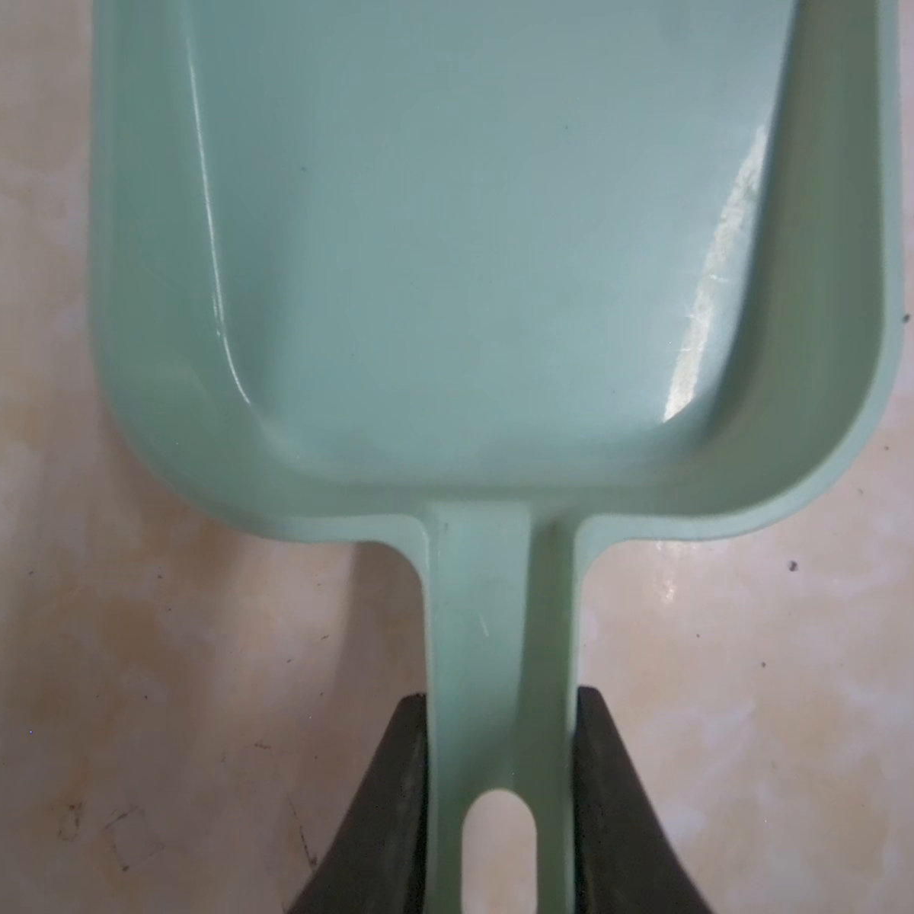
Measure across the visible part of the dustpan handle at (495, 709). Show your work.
Real size ≈ 2.2 cm
Edges: (428, 709), (574, 709)
Apparent size = 574 − 428 = 146 px
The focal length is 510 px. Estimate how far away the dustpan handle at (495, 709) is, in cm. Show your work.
Distance = focal length × real size / apparent size = 510 × 2.2 / 146 = 7.7 cm
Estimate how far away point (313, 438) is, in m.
0.11
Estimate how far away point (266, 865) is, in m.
0.13
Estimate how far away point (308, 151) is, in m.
0.10
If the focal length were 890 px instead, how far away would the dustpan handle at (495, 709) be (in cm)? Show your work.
Distance = focal length × real size / apparent size = 890 × 2.2 / 146 = 13.4 cm
